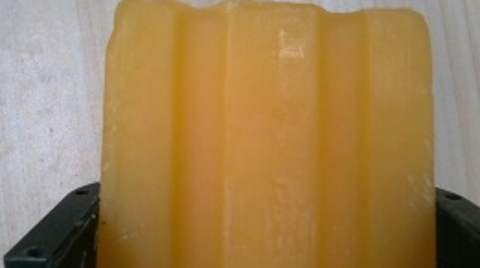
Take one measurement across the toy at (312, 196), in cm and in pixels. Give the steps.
True span ~ 6.7 cm
Edge pixels: (100, 196), (433, 196)
Span in the image = 433 - 100 = 333 px
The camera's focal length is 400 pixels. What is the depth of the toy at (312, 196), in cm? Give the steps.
Depth = focal length * true span / span in the image = 400 * 6.7 / 333 = 8.0 cm
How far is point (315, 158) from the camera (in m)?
0.080
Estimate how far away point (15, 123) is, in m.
0.168
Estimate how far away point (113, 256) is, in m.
0.079
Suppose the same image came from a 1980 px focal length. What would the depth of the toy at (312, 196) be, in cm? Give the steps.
Depth = focal length * true span / span in the image = 1980 * 6.7 / 333 = 39.8 cm
